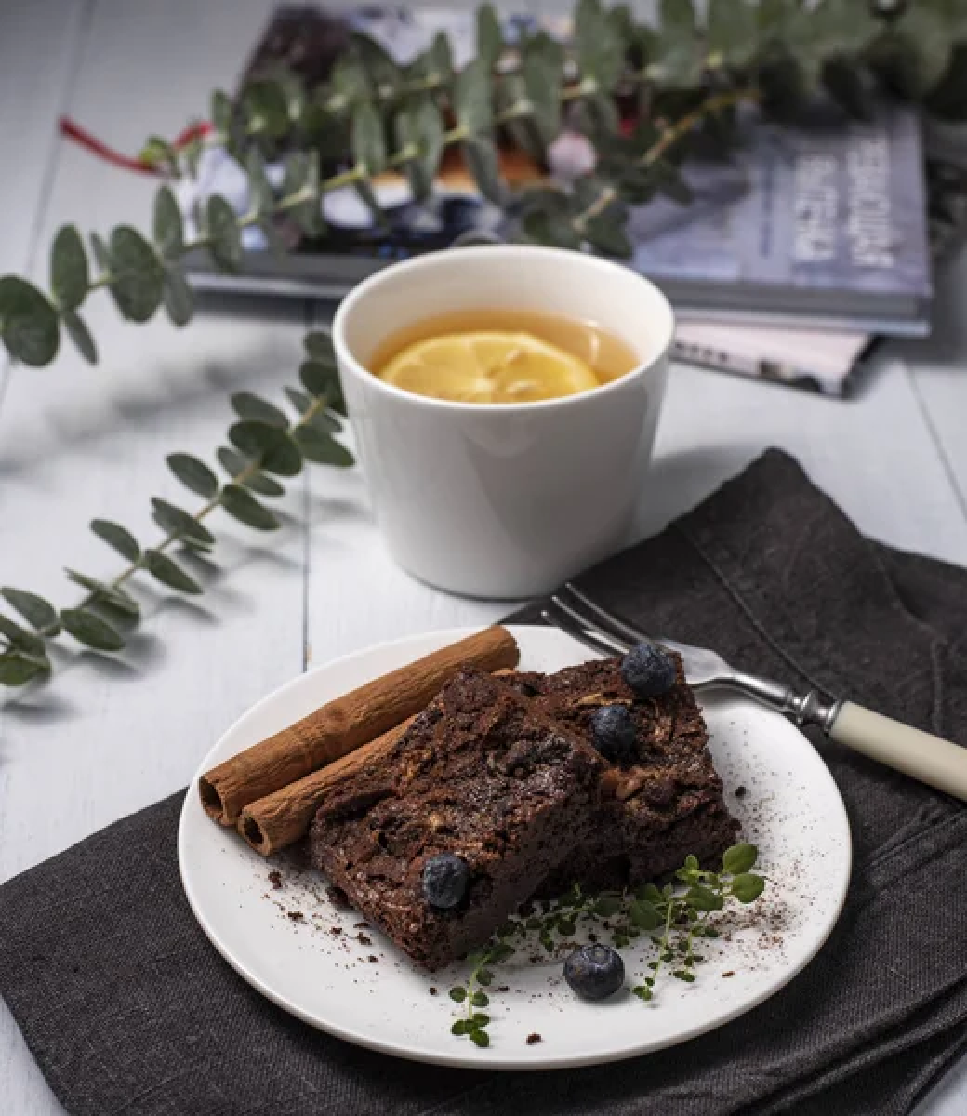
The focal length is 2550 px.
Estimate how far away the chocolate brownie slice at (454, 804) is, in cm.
61.5
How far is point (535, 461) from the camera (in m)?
0.744
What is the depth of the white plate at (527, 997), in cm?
60.3
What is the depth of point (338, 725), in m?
0.657
